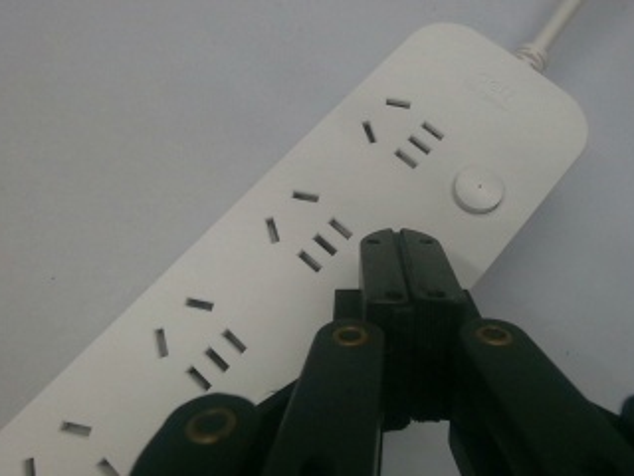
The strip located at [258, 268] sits 122 mm from the camera.
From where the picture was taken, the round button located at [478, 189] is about 121 mm away.
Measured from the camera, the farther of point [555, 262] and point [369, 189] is point [555, 262].
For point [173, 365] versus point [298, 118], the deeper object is point [298, 118].
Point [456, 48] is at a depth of 137 mm.
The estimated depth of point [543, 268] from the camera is 147 mm.
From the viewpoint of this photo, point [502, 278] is 147 mm away.
